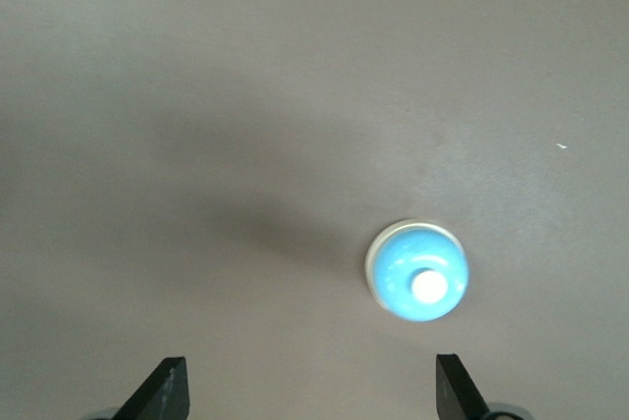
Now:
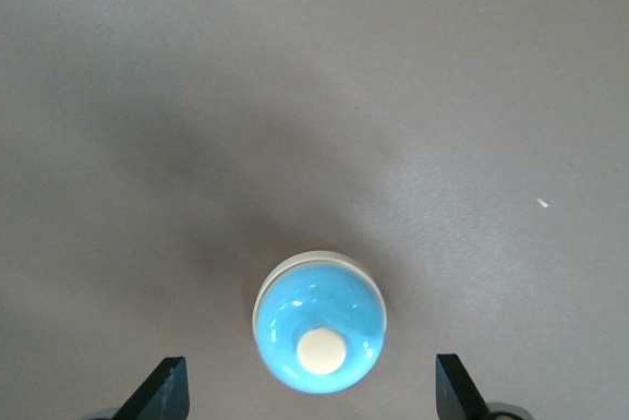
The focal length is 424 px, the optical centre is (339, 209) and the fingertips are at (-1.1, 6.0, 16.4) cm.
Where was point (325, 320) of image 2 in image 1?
[426, 266]
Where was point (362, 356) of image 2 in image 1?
[456, 286]
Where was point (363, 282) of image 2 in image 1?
[442, 234]
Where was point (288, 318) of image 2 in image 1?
[399, 272]
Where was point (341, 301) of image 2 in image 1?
[433, 251]
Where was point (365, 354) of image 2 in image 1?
[458, 284]
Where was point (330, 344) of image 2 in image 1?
[435, 281]
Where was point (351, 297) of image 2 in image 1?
[439, 246]
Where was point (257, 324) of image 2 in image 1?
[376, 282]
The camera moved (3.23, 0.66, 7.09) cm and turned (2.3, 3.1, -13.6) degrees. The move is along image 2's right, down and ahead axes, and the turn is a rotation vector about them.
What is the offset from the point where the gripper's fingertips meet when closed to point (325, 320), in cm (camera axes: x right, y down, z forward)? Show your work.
In image 1: (426, 266)
Lens distortion: small
Without the rotation = (426, 266) rotated by (-2.3, -3.1, 13.6) degrees = (385, 299)
Shift in x = 385 - 325 = 60 px
Pixels from centre = 385 - 339 = 46 px
Depth = (focal length * move right - pixels from centre * move ahead) / shift = (424 * 3.23 - 46 * 7.09) / 60 = (1369.52 - 326.14) / 60 = 1043.38 / 60 = 17.4 cm
Right of the camera = (x - centre x) * depth / focal length = (325 - 339) * 17.4 / 424 = -0.6 cm
Down from the camera = (y - centre y) * depth / focal length = (320 - 209) * 17.4 / 424 = 4.6 cm
From the fingertips = (right, down, depth) - fingertips = (-0.6, 4.6, 17.4) - (-1.1, 6.0, 16.4) = (0.5, -1.4, 1.0) cm
Would the fingertips close on that exact spot? maybe
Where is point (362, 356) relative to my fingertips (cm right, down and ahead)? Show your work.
In image 1: (456, 286)
Lens distortion: small
Without the rotation = (456, 286) rotated by (-2.3, -3.1, 13.6) degrees = (410, 325)
Shift in x = 410 - 362 = 48 px
Pixels from centre = 410 - 339 = 71 px
Depth = (focal length * move right - pixels from centre * move ahead) / shift = (424 * 3.23 - 71 * 7.09) / 48 = (1369.52 - 503.39) / 48 = 866.13 / 48 = 18.0 cm
Right of the camera = (x - centre x) * depth / focal length = (362 - 339) * 18.0 / 424 = 1.0 cm
Down from the camera = (y - centre y) * depth / focal length = (356 - 209) * 18.0 / 424 = 6.2 cm
From the fingertips = (right, down, depth) - fingertips = (1.0, 6.2, 18.0) - (-1.1, 6.0, 16.4) = (2.1, 0.2, 1.6) cm
Would the fingertips close on that exact spot? no
